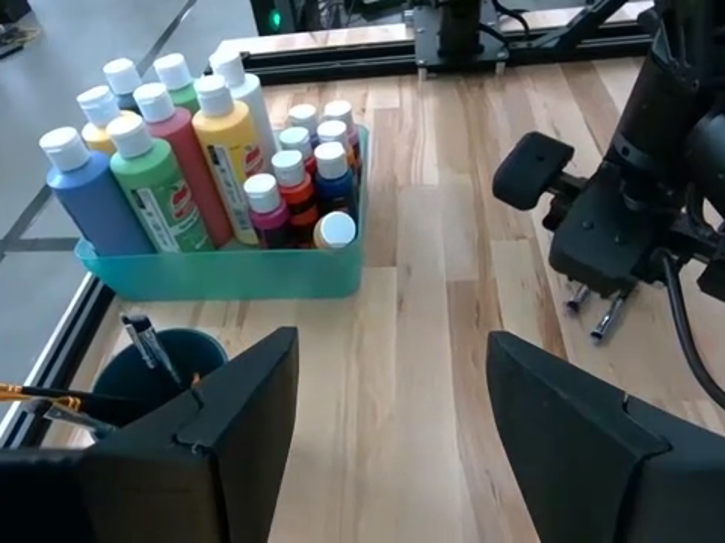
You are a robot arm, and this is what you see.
Find the distance between the spot at pixel (681, 171) and the camera. (in mm)
283 millimeters
is the green tray at (230, 272) closer than 680 millimeters to the camera
yep
Are the camera and the spot at pixel (56, 355) separated by more than 800 millimeters?
nope
Would the spot at pixel (26, 325) be more than 3000 millimeters from the camera in this shot?
nope
